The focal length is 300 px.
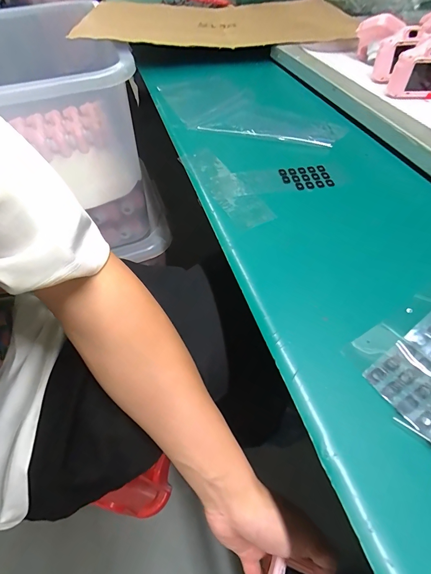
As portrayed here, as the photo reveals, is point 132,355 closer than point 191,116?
Yes

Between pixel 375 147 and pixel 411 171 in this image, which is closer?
pixel 411 171

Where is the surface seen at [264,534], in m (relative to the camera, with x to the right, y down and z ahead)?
(0.041, 0.210, 0.250)

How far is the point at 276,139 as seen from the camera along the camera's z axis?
35.1 cm

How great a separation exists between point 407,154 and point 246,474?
367mm

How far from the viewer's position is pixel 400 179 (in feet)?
1.011

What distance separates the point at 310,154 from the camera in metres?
0.340

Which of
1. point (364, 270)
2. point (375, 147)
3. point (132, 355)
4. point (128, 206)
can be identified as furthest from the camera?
point (128, 206)

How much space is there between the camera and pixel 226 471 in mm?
266

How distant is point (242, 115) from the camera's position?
40.7 centimetres

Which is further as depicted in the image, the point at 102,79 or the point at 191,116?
the point at 102,79

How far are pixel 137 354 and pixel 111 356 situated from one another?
0.021m

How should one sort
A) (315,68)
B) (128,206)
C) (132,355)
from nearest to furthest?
(132,355) → (315,68) → (128,206)

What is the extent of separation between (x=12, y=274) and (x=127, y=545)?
882 mm

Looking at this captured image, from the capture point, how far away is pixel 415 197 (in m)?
0.301

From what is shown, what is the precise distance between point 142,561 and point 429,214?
973 mm

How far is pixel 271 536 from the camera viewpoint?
24.9 centimetres

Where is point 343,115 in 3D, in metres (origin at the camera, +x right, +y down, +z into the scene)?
(0.170, -0.228, 0.392)

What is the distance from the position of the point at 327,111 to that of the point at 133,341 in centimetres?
40.5

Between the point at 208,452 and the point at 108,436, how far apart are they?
10.2cm

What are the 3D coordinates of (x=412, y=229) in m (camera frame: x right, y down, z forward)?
(0.214, -0.062, 0.320)

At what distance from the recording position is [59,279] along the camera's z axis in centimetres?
22.3

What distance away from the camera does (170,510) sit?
2.550 feet
